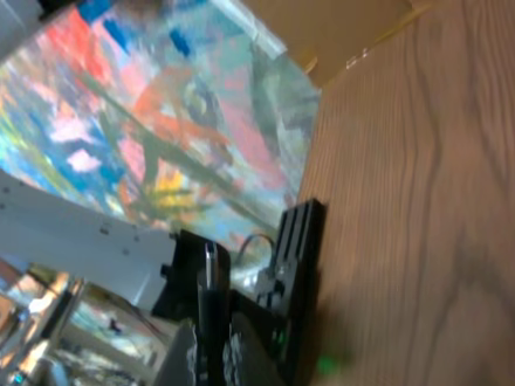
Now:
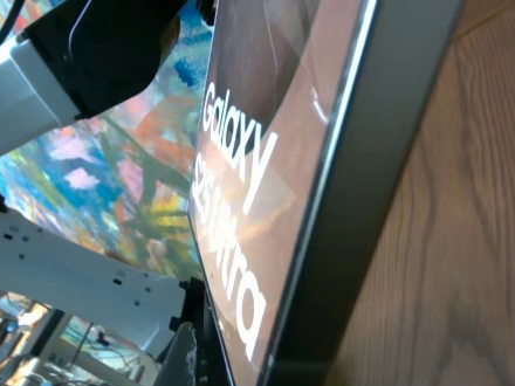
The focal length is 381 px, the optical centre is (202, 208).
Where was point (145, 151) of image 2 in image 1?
[145, 128]
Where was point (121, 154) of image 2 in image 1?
[121, 133]
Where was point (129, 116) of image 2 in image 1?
[126, 91]
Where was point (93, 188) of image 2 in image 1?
[95, 170]
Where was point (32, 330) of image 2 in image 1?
[42, 316]
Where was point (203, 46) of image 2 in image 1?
[197, 10]
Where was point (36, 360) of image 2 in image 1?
[47, 343]
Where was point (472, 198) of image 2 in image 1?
[479, 136]
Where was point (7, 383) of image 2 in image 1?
[19, 366]
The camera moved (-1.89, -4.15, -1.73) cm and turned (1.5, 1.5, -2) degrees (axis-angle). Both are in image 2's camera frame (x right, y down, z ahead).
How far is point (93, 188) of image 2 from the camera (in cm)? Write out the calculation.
In image 1: (95, 170)
Lens distortion: small
Corrected for the turn = (95, 170) rotated by (-1.5, -1.5, 2) degrees = (86, 176)
Disparity in y = 176 - 188 = -12 px
Pixels from centre = 176 - 208 = -32 px
Depth = (focal length × move down - pixels from centre × move ahead) / disparity = (381 × (-4.15) - (-32) × (-1.73)) / (-12) = (-1581.15 - 55.36) / (-12) = -1636.51 / (-12) = 136.4 cm
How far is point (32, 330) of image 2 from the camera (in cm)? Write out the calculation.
In image 1: (42, 316)
Lens distortion: small
Corrected for the turn = (42, 316) rotated by (-1.5, -1.5, 2) degrees = (25, 322)
Disparity in y = 322 - 330 = -8 px, too small to triangulate
Depth ≈ 154.1 cm
